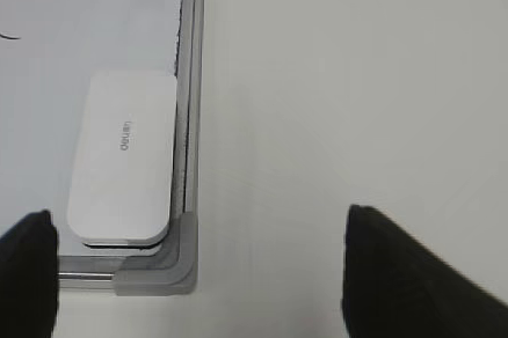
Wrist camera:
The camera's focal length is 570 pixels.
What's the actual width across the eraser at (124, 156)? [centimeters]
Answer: Maybe 6 centimeters.
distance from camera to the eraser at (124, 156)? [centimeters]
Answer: Close to 35 centimeters.
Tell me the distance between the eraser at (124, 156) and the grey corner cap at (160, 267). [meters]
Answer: Roughly 0.07 meters.
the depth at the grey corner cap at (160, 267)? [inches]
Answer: It's about 13 inches away.
